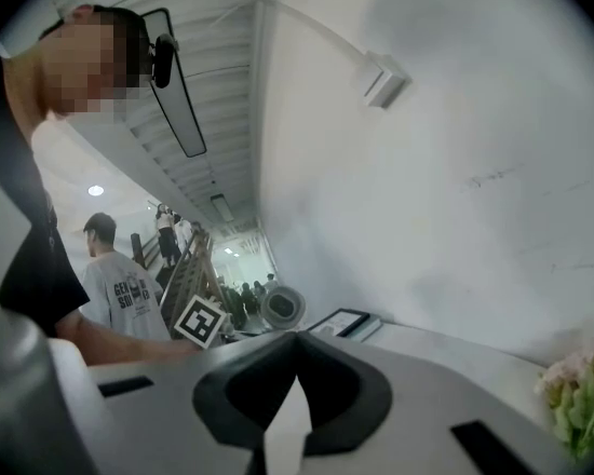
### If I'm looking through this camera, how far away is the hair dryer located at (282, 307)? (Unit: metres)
Depth: 0.235 metres.

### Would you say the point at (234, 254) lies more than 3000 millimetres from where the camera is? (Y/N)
Y

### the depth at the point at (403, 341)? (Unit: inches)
13.2 inches from the camera.

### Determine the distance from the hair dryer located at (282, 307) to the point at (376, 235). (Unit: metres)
Approximately 0.349 metres.

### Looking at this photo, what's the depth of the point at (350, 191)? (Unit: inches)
The camera is 19.7 inches from the point at (350, 191).

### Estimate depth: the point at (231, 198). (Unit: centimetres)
About 316.3 centimetres from the camera.

